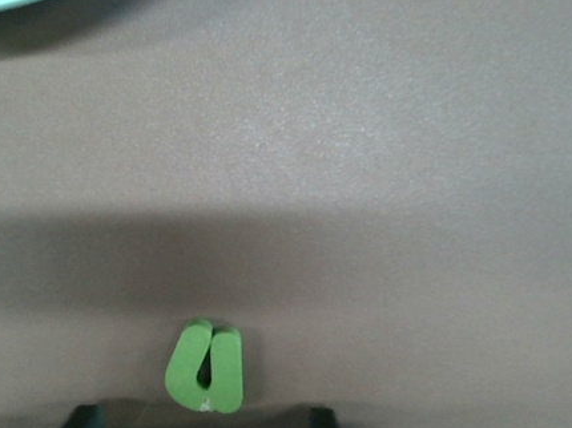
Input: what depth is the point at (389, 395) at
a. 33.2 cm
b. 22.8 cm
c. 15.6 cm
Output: c.
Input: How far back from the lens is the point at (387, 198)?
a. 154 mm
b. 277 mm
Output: a.
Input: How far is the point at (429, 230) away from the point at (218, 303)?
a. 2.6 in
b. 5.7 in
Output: a.
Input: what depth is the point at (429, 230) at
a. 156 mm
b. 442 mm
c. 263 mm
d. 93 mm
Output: a.
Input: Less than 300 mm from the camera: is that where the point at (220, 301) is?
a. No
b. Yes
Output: b.
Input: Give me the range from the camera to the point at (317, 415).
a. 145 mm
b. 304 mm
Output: a.
